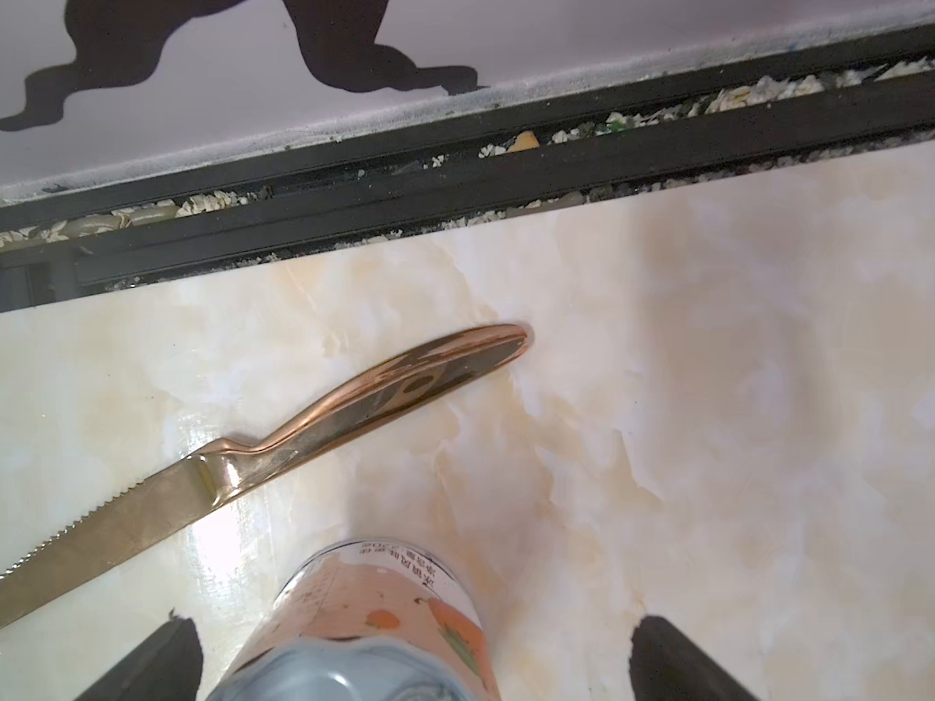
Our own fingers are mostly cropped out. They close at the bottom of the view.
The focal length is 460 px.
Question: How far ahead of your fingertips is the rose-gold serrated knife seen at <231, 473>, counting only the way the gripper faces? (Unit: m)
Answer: Approximately 0.060 m.

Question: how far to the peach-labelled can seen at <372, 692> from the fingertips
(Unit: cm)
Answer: Approximately 1.0 cm.

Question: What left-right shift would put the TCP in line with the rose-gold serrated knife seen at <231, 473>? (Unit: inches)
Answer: 2.2 in left.

